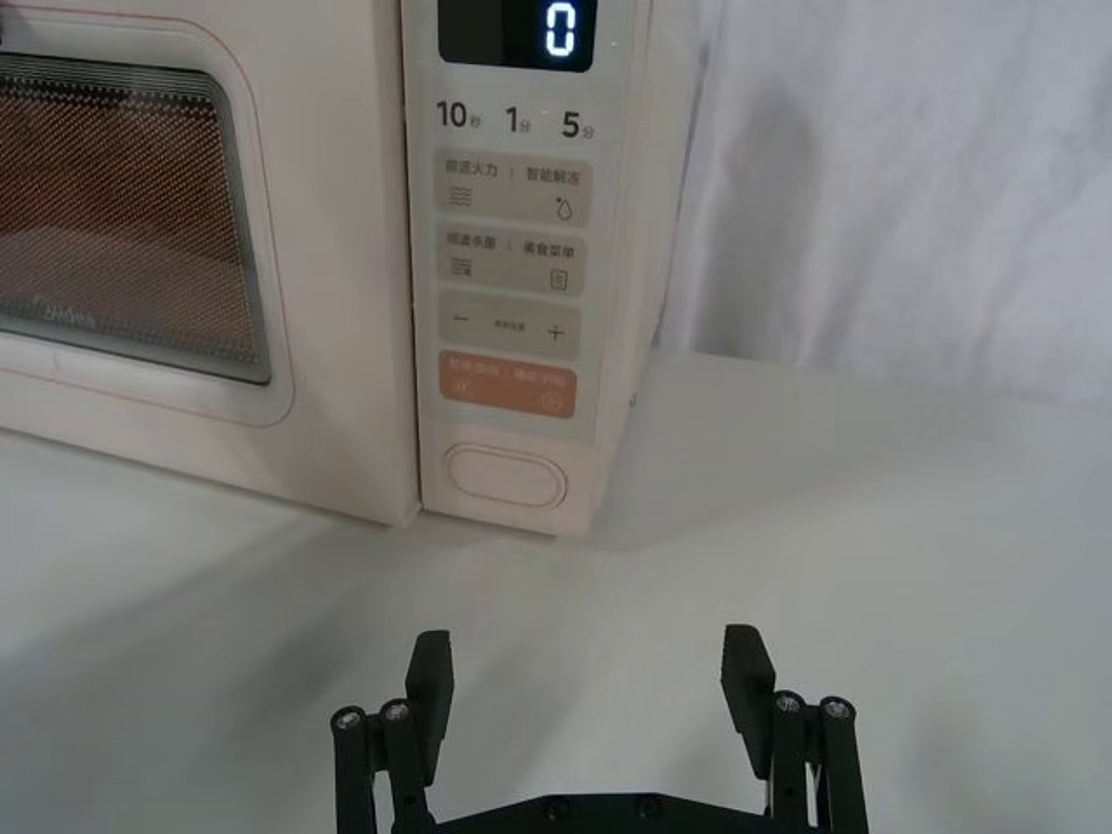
> Next: overall length of the button.
55 mm
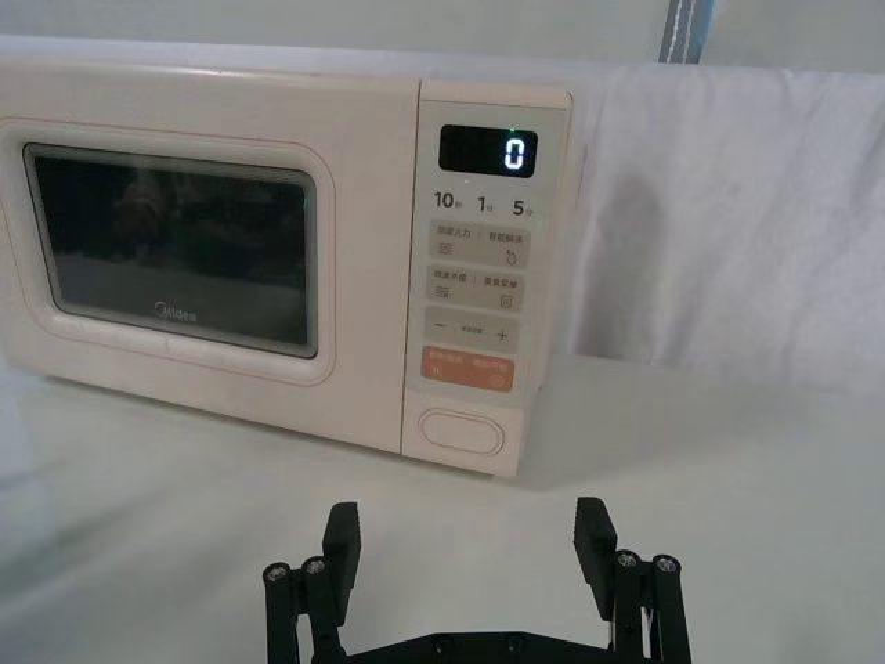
> Next: overall length of the wide pill-shaped cream button.
57 mm
